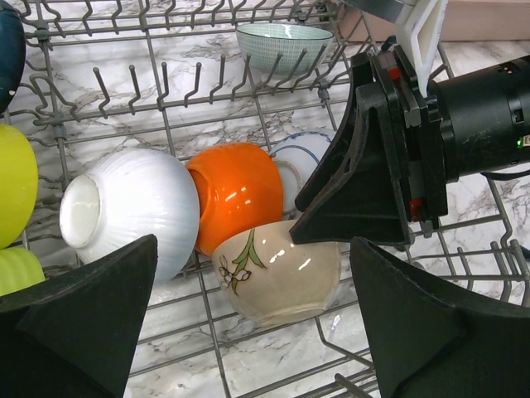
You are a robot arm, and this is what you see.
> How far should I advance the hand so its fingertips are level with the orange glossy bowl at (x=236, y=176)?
About 10.8 centimetres
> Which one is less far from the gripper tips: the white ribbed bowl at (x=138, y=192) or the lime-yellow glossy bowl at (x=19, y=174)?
The white ribbed bowl
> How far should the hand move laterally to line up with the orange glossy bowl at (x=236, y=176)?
Left: 1.9 centimetres
